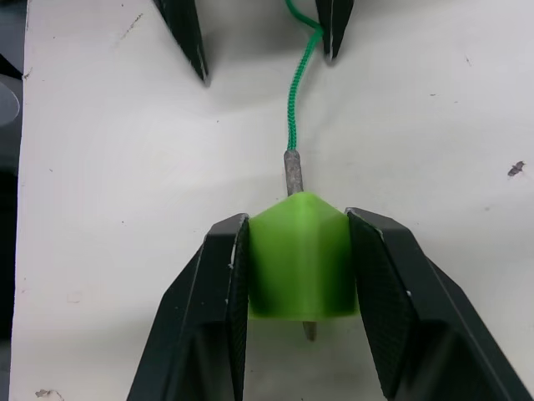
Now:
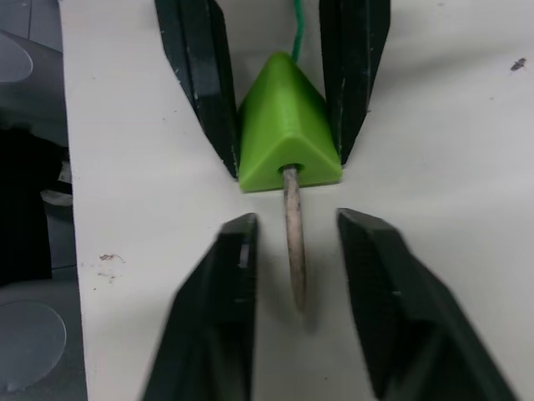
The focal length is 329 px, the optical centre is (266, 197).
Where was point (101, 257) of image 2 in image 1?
[37, 393]
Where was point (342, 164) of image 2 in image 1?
moved
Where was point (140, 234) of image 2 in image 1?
[85, 365]
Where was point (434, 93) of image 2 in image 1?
[427, 208]
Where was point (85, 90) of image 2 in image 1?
[44, 183]
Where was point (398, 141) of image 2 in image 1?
hidden
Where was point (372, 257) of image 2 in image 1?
on the gripper
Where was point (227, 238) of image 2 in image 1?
on the gripper
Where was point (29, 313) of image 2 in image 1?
out of view
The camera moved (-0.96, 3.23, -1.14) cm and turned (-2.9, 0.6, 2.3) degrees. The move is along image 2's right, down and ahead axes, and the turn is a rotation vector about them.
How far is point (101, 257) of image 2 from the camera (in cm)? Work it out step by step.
Match in image 1: (37, 393)
Lens distortion: small
Without the rotation = (37, 393) rotated by (2.9, -0.6, -2.3) degrees = (46, 381)
Parallax in y = 381 − 257 = 124 px
Pixels from centre = 381 − 197 = 184 px
Depth = (focal length × move down − pixels from centre × move ahead) ÷ parallax = (329 × 3.23 − 184 × (-1.14)) ÷ 124 = (1062.67 − (-209.76)) ÷ 124 = 1272.43 ÷ 124 = 10.3 cm
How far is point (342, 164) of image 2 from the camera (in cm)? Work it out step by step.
Match in image 1: it moved, so can't triangulate
Estimated depth ≈ 10.4 cm
